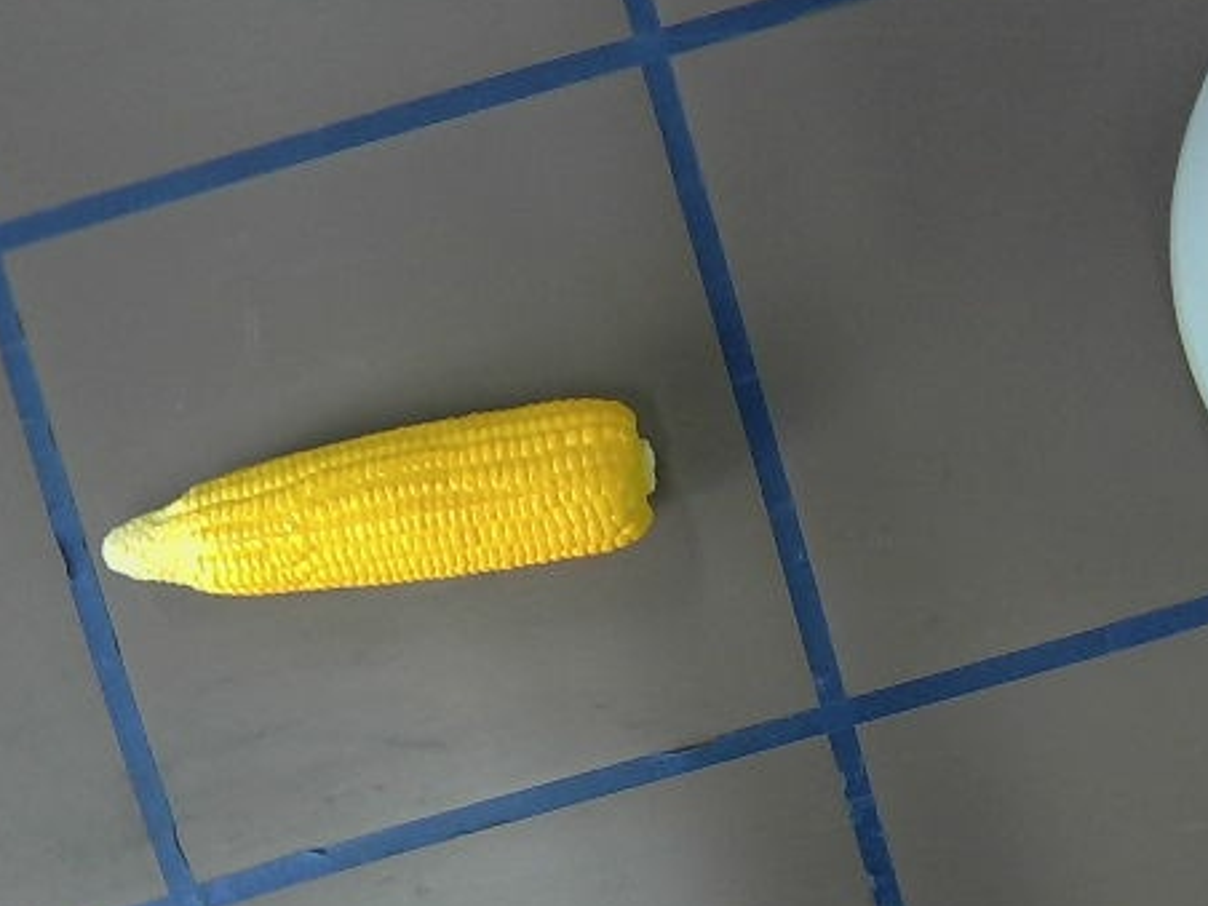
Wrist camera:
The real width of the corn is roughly 4.7 centimeters.
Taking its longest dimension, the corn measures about 18.3 centimeters.
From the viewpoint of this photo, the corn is 38.2 centimeters away.
